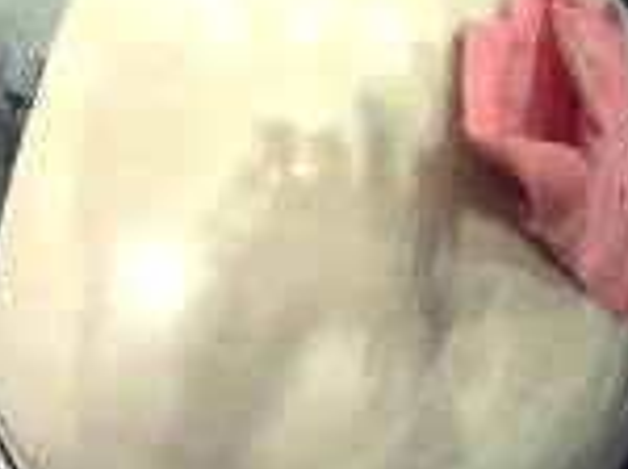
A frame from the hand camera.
At what distance from the camera does the surface at column 311, row 433 appear? I need it in m. Round it. Approx. 0.20 m.
So how far away from us is the surface at column 374, row 332 in this picture? I need it in m. Round it. Approx. 0.20 m.
If I'm looking through this camera, how far away is the surface at column 98, row 207? I need it in m. Round it. Approx. 0.18 m.
Kindly provide the distance between the surface at column 311, row 433 and the surface at column 240, row 466. I need it in m. Round it. Approx. 0.05 m.
Using depth, how far is the surface at column 127, row 77 from the surface at column 161, row 412? I need it in m. Round it. Approx. 0.24 m.
Say how far the surface at column 110, row 299 is from the surface at column 374, row 332. I need it in m. Round it. Approx. 0.17 m.
Camera-to-surface at column 127, row 77 range? I need it in m. Round it. Approx. 0.18 m.
